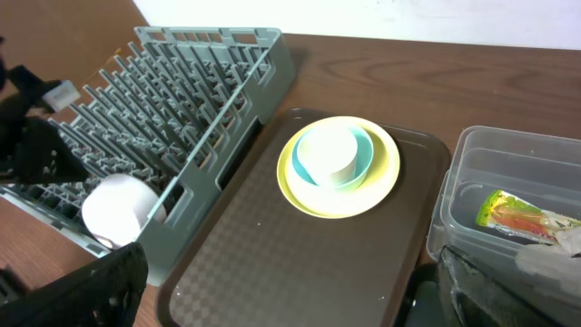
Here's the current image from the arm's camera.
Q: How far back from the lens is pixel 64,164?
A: Its depth is about 35.4cm.
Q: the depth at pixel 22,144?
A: It's 29.8cm away.
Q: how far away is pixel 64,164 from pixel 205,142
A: Roughly 17.3cm.
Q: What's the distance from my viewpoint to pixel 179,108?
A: 64.7cm or so.
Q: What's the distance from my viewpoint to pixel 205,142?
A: About 43.3cm from the camera.
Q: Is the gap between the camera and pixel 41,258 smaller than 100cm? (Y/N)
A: Y
